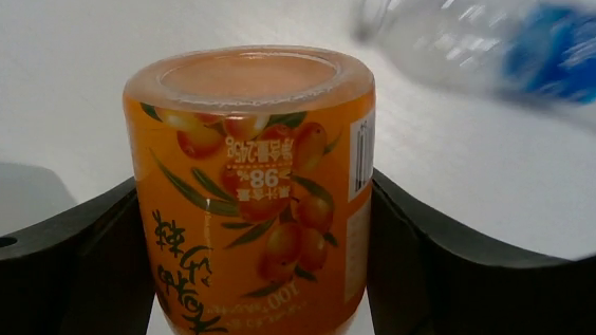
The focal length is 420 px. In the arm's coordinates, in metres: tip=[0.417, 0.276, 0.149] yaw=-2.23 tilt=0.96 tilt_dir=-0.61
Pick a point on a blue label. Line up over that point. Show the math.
Blue label: at (567, 55)
Going straight down, the gripper lands at: (264, 170)
Error right in the picture ≈ 0.161 m
Error up in the picture ≈ 0.063 m
Picture right, in the arm's axes = (cos(yaw), sin(yaw)) = (cos(-2.23), sin(-2.23)) = (-0.612, -0.790)
Picture up, in the arm's axes = (-sin(yaw), cos(yaw)) = (0.790, -0.612)
Move = error right × picture right + error up × picture up = 0.161 × (-0.612, -0.790) + 0.063 × (0.790, -0.612) = (-0.049, -0.166) m
Target = tip + move = (0.417, 0.276) + (-0.049, -0.166) = (0.368, 0.110) m
Length of the move = √((-0.049)² + (-0.166)²) = 0.173 m
Already lined up (within 0.02 m)? 0.173 ≥ 0.02, so no
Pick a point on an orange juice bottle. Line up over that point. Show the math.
Orange juice bottle: at (253, 215)
Going straight down, the gripper lands at: (264, 170)
Error right in the picture ≈ 0.004 m
Error up in the picture ≈ -0.007 m
Picture right, in the arm's axes = (cos(yaw), sin(yaw)) = (cos(-2.23), sin(-2.23)) = (-0.612, -0.790)
Picture up, in the arm's axes = (-sin(yaw), cos(yaw)) = (0.790, -0.612)
Move = error right × picture right + error up × picture up = 0.004 × (-0.612, -0.790) + (-0.007) × (0.790, -0.612) = (-0.008, 0.001) m
Target = tip + move = (0.417, 0.276) + (-0.008, 0.001) = (0.409, 0.277) m
Length of the move = √((-0.008)² + 0.001²) = 0.008 m
Already lined up (within 0.02 m)? 0.008 < 0.02, so yes
